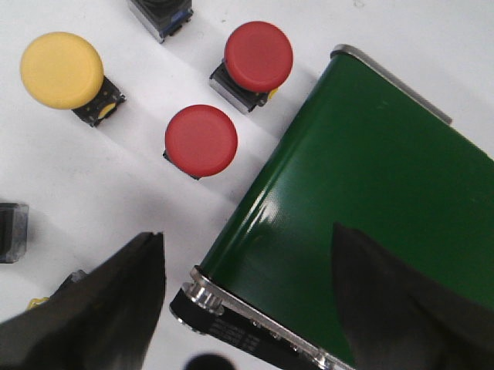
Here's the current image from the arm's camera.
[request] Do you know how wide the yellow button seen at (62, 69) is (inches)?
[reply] 1.4
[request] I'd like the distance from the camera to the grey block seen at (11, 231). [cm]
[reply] 23.0
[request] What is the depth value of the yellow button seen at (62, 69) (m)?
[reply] 0.189
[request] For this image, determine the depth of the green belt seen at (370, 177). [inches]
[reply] 8.8
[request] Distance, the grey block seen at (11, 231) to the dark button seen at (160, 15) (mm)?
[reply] 158
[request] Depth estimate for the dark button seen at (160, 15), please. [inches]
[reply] 9.3
